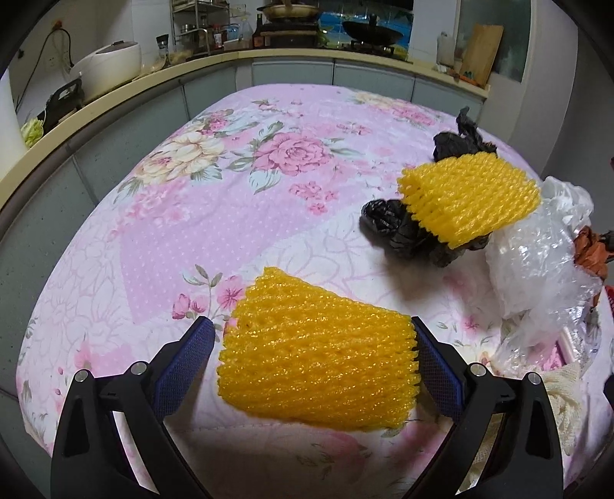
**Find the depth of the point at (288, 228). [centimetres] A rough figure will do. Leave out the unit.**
15

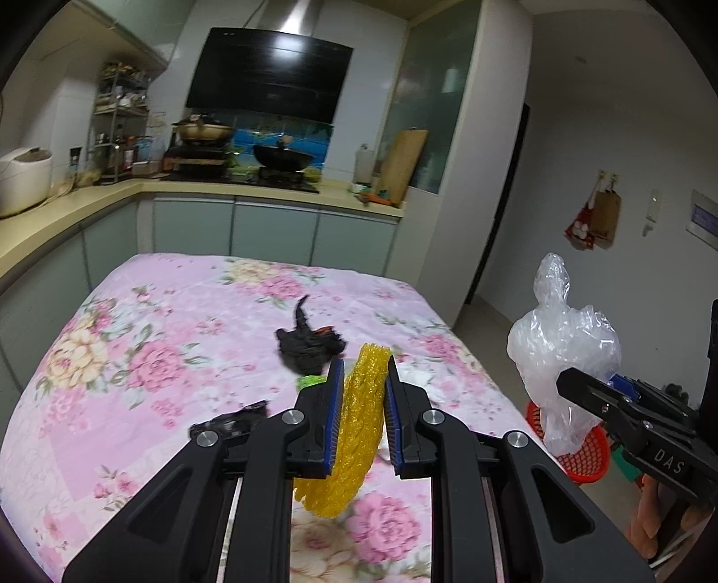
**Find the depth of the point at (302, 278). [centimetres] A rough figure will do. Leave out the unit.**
53

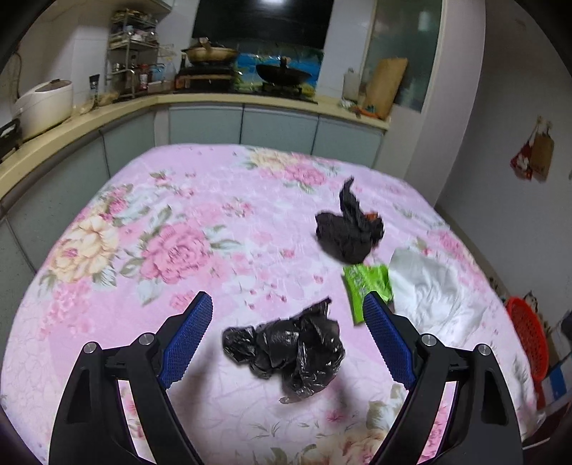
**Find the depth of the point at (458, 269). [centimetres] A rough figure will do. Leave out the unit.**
25

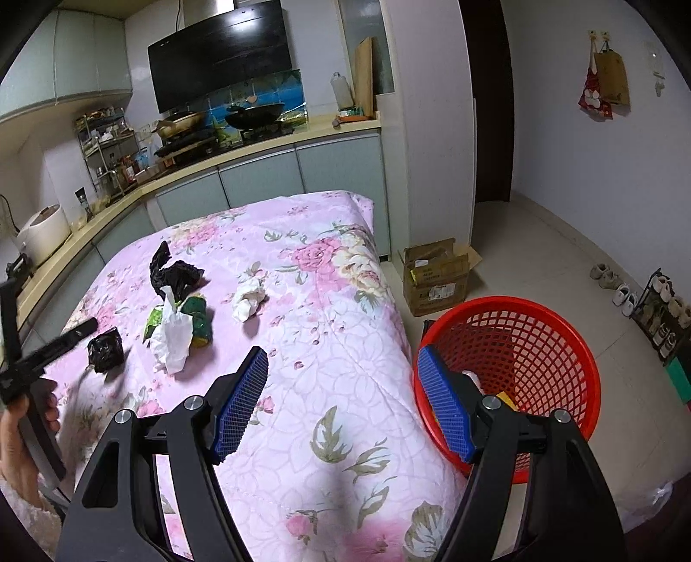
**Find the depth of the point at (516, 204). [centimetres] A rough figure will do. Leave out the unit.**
188

